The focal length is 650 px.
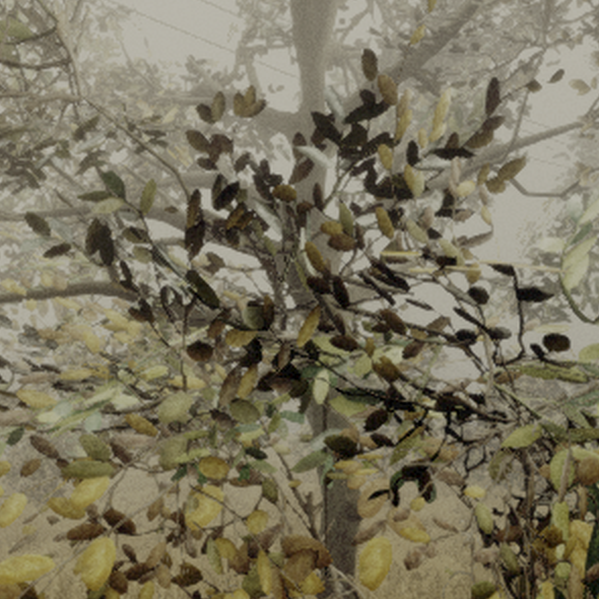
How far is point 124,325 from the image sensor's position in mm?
3230

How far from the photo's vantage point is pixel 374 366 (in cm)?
236

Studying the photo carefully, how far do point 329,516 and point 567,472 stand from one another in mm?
4956

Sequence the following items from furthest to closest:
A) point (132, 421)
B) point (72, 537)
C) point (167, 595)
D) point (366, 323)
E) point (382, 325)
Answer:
point (167, 595), point (366, 323), point (132, 421), point (72, 537), point (382, 325)

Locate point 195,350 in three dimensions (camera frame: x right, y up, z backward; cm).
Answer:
(-39, -19, -238)

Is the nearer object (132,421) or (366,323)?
(132,421)

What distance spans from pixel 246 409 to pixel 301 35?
548 cm

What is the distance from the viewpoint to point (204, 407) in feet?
33.8

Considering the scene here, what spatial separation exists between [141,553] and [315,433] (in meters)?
3.51

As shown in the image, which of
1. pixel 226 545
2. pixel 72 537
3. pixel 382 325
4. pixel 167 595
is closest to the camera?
pixel 226 545

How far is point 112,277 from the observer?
534 cm

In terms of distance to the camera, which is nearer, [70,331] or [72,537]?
[72,537]

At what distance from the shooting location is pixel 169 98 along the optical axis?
8418 millimetres

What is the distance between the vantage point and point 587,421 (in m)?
2.34

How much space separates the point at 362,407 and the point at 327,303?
3.24 feet

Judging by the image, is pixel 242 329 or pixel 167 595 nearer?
pixel 242 329

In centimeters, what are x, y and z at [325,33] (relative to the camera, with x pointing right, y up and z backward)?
(28, 290, -720)

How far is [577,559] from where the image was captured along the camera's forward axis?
1879 millimetres

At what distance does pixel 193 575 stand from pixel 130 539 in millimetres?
6442

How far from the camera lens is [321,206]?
2.39 meters

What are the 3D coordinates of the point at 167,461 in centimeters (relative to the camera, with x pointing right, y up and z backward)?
(-51, -63, -247)

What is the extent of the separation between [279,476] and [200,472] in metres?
12.9

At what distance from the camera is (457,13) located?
6.12 metres
